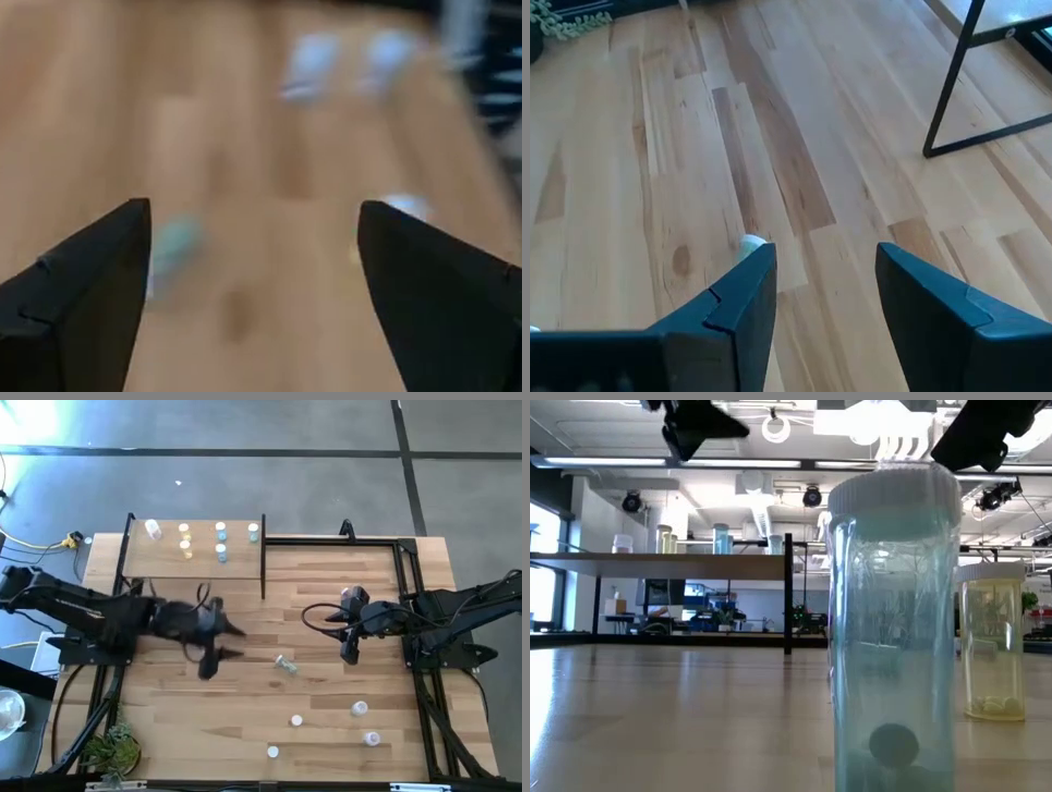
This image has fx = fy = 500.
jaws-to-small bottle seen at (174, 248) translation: Left by 4 centimetres, then down by 14 centimetres, then forward by 21 centimetres
